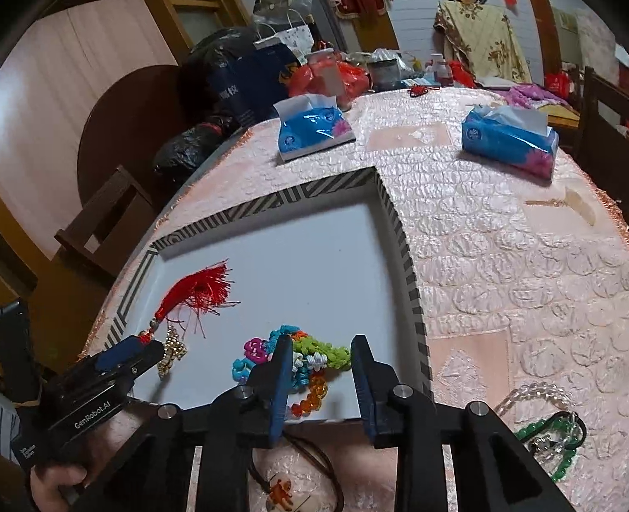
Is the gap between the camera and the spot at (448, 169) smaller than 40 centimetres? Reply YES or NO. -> YES
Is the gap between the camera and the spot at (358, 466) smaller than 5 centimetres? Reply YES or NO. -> NO
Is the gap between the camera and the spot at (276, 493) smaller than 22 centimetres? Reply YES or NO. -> YES
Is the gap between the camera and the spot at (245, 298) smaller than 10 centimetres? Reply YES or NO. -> NO
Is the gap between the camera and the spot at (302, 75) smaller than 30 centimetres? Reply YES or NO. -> NO
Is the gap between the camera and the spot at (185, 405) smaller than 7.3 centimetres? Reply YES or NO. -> NO
